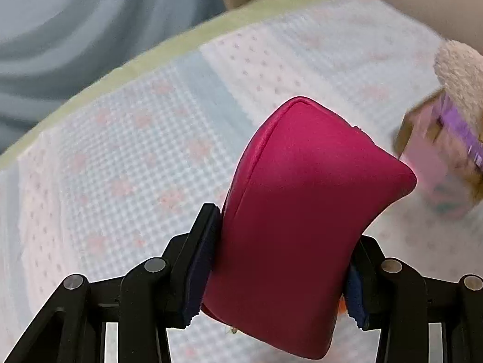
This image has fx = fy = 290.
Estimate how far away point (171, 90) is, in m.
0.528
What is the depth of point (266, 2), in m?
0.671
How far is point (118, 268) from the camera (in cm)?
34.5
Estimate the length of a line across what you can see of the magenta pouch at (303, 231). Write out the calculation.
True size ~ 4.7 cm
Edges: (228, 191), (351, 256)
Size in the image = sqrt((351 - 228)**2 + (256 - 191)**2) = 139 px
